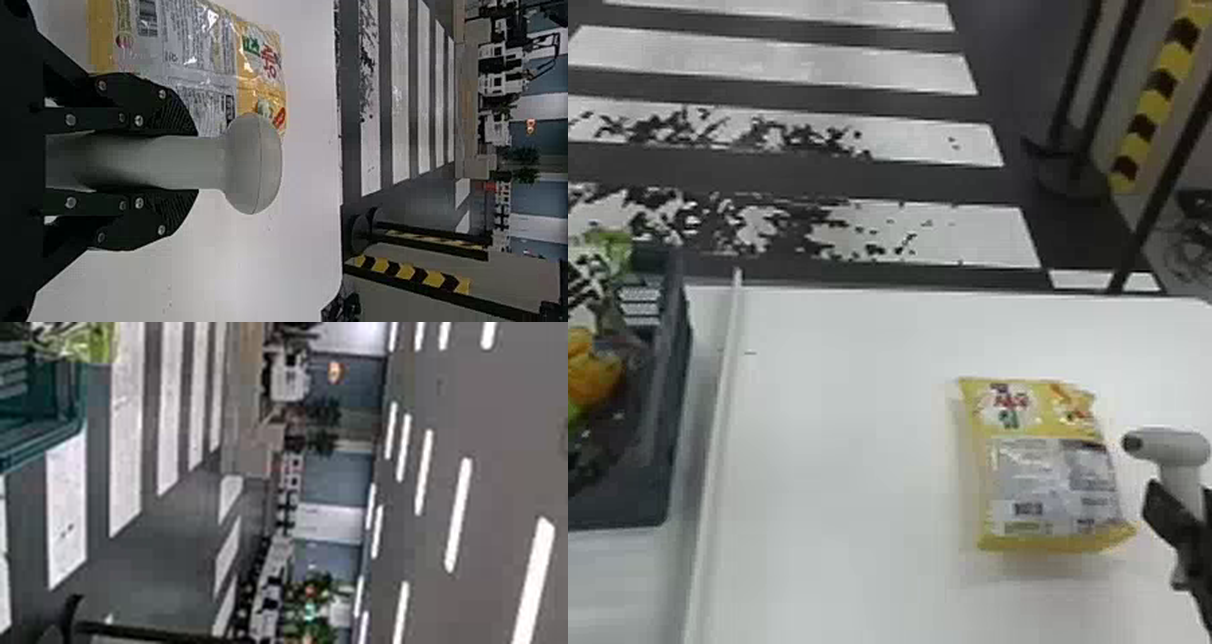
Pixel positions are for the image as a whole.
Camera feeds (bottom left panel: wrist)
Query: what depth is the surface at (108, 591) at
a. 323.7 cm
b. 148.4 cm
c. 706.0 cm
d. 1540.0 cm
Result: a
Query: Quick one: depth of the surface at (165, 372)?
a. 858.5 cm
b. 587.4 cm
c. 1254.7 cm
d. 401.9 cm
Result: d
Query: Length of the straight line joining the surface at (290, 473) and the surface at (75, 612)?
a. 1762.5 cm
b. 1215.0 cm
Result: b
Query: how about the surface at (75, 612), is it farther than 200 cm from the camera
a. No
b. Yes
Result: b
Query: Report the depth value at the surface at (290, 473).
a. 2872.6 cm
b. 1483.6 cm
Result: b
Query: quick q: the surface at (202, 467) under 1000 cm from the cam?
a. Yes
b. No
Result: a
